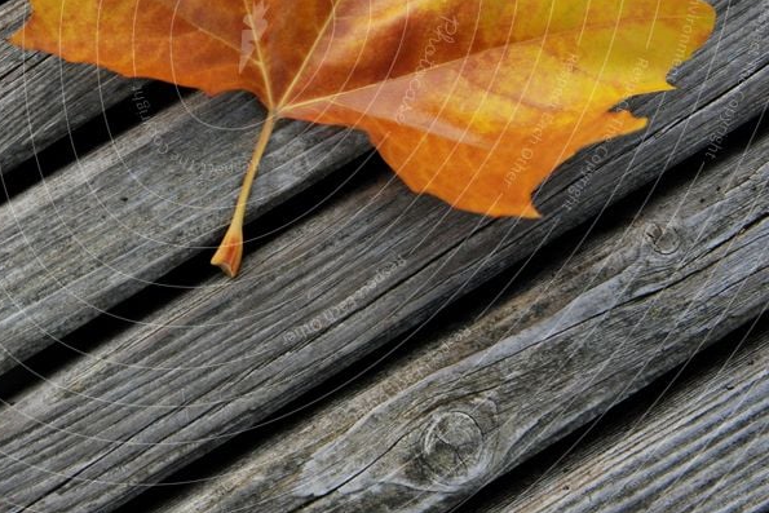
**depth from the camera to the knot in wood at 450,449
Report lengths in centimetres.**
36.9 cm, roughly.

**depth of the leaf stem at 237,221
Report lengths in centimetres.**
36.7 cm, roughly.

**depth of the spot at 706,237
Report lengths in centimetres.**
37.3 cm, roughly.

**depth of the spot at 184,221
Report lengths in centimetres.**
37.3 cm, roughly.

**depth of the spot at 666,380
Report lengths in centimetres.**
37.5 cm, roughly.

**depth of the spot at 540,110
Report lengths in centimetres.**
34.5 cm, roughly.

